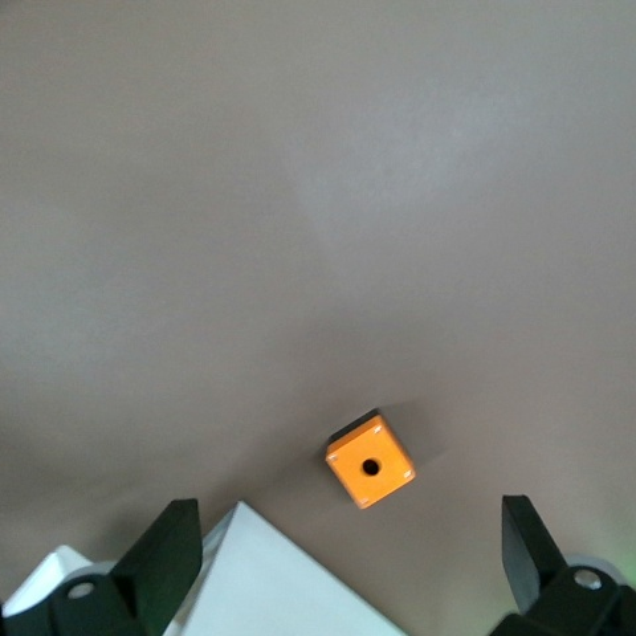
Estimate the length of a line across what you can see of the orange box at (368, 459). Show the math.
Real span ≈ 7.9 cm
Edges: (339, 478), (397, 441)
Apparent span = √((397 − 339)² + (478 − 441)²) = 69 px
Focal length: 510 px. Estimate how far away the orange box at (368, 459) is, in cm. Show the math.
Distance from the camera = focal length × real span / apparent span = 510 × 7.9 / 69 = 58.4 cm
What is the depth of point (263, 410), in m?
0.63
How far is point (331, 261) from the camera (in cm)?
60.4
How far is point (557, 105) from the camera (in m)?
0.58
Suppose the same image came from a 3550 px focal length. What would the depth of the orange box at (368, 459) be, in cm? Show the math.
Distance from the camera = focal length × real span / apparent span = 3550 × 7.9 / 69 = 406.4 cm
